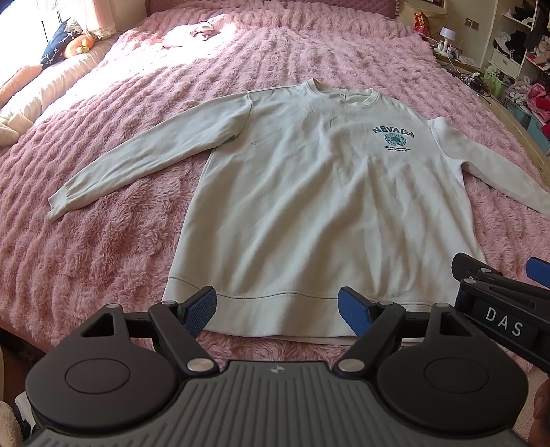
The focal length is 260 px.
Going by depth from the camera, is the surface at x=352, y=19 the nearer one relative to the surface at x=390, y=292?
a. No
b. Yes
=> a
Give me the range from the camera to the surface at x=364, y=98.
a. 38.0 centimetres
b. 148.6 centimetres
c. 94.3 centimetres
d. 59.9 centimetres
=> d
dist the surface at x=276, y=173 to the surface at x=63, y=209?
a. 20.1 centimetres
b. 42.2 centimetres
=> b
